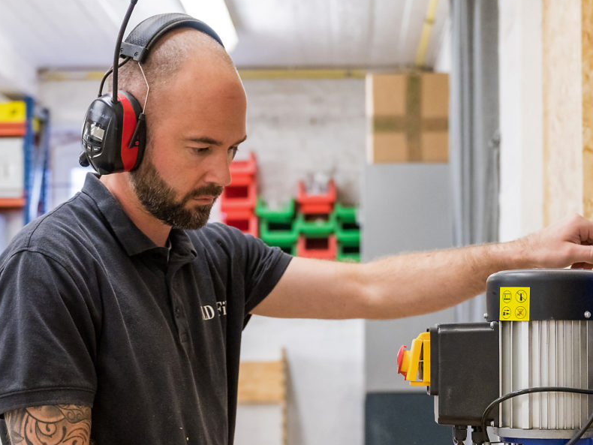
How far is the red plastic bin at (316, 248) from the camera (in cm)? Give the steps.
Edges: (296, 246), (337, 246)
Real size: about 28.3 cm
Apparent size = 337 - 296 = 41 px
Focal length: about 780 px
Depth = focal length * real size / apparent size = 780 * 28.3 / 41 = 538.4 cm
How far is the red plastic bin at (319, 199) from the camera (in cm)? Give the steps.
Edges: (295, 197), (336, 197)
Real size: about 28.0 cm
Apparent size = 336 - 295 = 41 px
Depth = focal length * real size / apparent size = 780 * 28.0 / 41 = 532.7 cm
